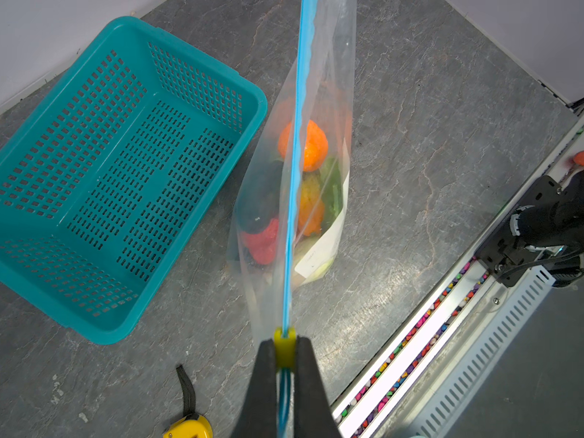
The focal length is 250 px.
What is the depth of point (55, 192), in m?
0.375
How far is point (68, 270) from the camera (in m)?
0.334
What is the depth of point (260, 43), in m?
0.476
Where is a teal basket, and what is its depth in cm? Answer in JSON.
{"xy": [76, 218], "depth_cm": 39.9}
